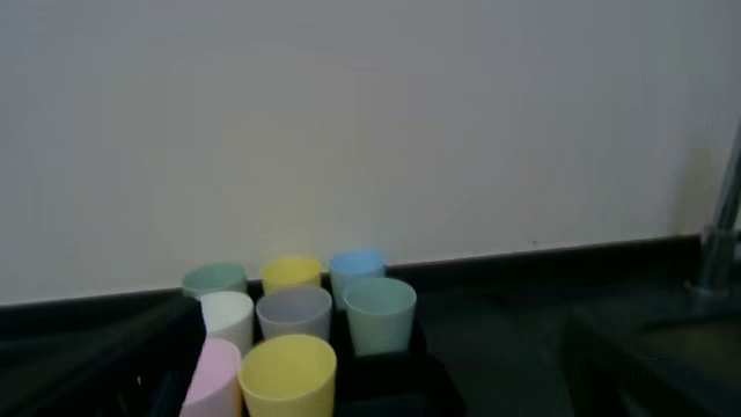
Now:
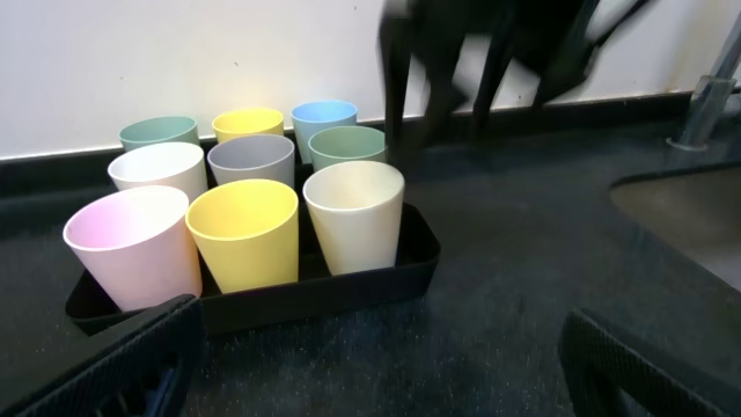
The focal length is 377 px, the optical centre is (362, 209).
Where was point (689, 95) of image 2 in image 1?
[698, 239]
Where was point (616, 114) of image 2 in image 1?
[631, 255]
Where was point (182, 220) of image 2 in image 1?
[235, 376]
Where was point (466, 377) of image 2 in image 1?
out of view
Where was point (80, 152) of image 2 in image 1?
[143, 293]
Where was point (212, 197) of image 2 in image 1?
[261, 353]
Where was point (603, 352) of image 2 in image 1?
on the gripper
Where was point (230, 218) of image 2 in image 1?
[275, 372]
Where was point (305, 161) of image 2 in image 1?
[338, 306]
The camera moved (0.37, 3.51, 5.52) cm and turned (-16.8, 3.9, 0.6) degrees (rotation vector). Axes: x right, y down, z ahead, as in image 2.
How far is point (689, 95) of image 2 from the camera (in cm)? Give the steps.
In image 1: (698, 239)
Lens distortion: small
With the camera's turn undone = (698, 239) rotated by (16.8, -3.9, -0.6) degrees = (660, 125)
Disparity in y = 125 - 95 = 30 px
Pixels from centre = 125 - 209 = -84 px
Depth = (focal length × move down - pixels from centre × move ahead) / disparity = (377 × 3.51 - (-84) × 5.52) / 30 = (1323.27 - (-463.68)) / 30 = 1786.95 / 30 = 59.6 cm
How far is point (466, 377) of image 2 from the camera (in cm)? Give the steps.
In image 1: out of view, so can't triangulate
Estimated depth ≈ 23.8 cm
